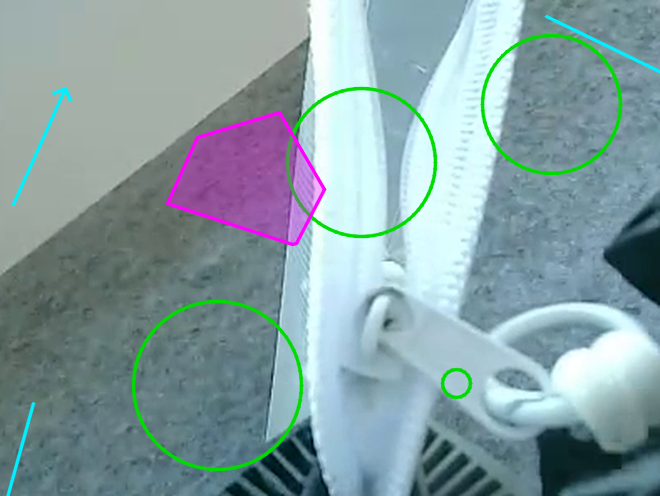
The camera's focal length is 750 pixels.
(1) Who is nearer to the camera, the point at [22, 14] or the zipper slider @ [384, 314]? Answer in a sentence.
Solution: In this photo, of the point at [22, 14] and the zipper slider @ [384, 314], the one closer to the camera is the zipper slider @ [384, 314].
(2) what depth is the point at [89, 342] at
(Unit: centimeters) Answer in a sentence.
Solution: In camera coordinates, the point at [89, 342] has a depth of 38.7 cm.
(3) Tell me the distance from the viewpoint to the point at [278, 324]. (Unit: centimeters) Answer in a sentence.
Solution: The range from the camera to the point at [278, 324] is 34.0 cm.
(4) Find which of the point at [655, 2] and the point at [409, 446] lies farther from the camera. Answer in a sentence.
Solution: Ranking the point at [655, 2] and the point at [409, 446] by depth, the farther comes out as the point at [655, 2].
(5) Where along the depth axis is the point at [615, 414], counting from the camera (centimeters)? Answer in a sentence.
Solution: Looking through the camera, the point at [615, 414] is about 8.8 cm away.
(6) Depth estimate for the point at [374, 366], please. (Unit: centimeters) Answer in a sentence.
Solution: The camera's distance to the point at [374, 366] comes out to 9.7 cm.
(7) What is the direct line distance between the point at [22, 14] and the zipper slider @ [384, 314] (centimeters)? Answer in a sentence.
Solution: In the real scene, the point at [22, 14] and the zipper slider @ [384, 314] are separated by 39.9 cm, point to point.
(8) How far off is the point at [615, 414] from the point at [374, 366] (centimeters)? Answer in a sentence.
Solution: Measured point to point, the point at [374, 366] and the point at [615, 414] are 3.0 cm apart.
